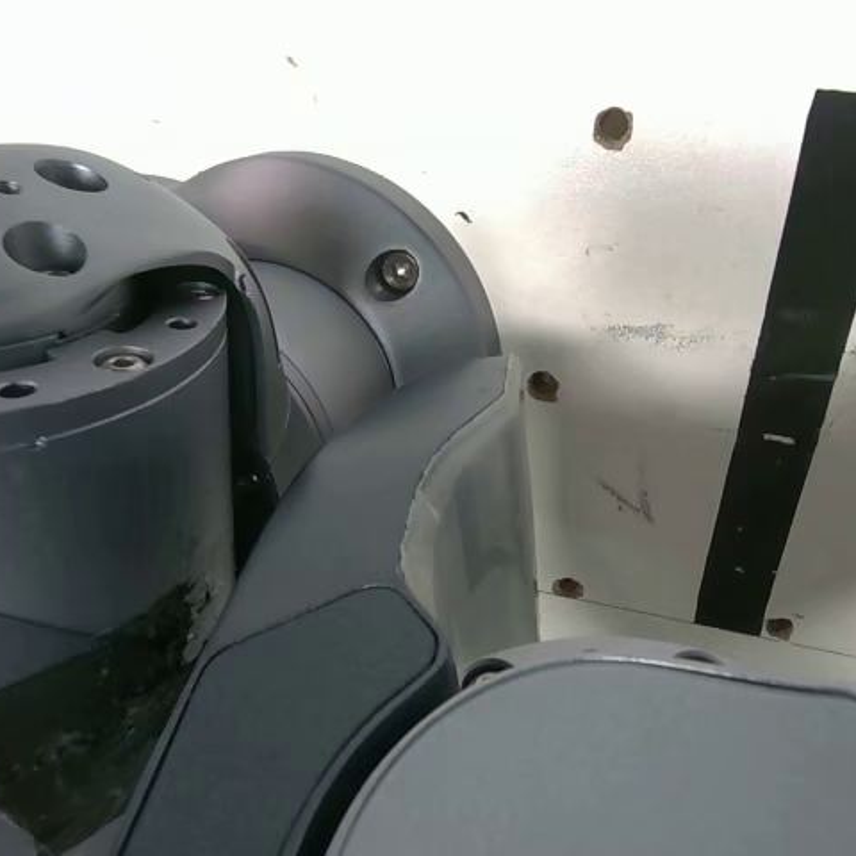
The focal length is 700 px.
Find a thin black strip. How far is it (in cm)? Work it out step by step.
Location: (803, 357)
Endpoints: (757, 347), (838, 370)
Span in pixels = sqrt((838 - 757)^2 + (370 - 347)^2) = 84 px
Physical span: about 2.0 cm
Distance = focal length * physical span / span in pixels = 700 * 2.0 / 84 = 16.7 cm
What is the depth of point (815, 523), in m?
0.189
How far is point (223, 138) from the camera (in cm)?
17.7
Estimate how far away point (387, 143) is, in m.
0.167
